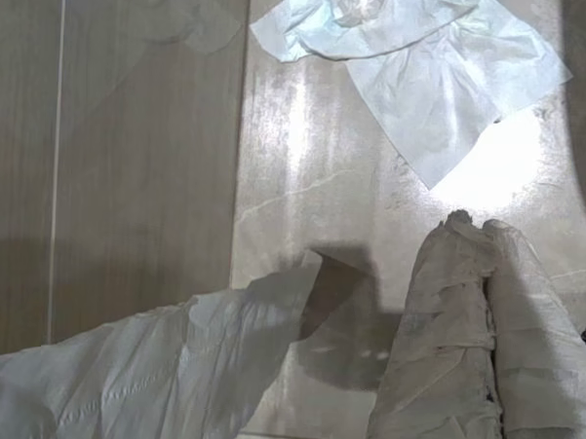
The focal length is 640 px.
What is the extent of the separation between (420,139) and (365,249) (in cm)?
11.5

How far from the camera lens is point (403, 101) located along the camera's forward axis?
0.579 m

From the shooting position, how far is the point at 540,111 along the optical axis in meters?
0.555

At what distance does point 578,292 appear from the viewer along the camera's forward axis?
0.549m

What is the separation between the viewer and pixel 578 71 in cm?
54.7

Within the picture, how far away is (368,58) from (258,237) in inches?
7.64

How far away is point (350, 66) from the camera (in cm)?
58.8

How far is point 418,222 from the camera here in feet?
1.906

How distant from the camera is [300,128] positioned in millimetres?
602

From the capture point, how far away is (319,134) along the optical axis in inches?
23.57

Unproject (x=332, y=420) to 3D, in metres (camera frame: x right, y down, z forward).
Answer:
(0.039, 0.195, 0.604)

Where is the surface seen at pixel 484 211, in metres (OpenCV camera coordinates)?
(0.177, -0.008, 0.566)

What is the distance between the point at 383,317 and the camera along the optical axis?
0.591 m

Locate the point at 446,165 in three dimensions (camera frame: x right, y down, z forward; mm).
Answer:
(142, -50, 574)

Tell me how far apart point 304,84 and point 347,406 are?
0.307m

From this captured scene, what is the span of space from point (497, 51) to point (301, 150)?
0.658 feet

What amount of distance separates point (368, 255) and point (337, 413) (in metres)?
0.157
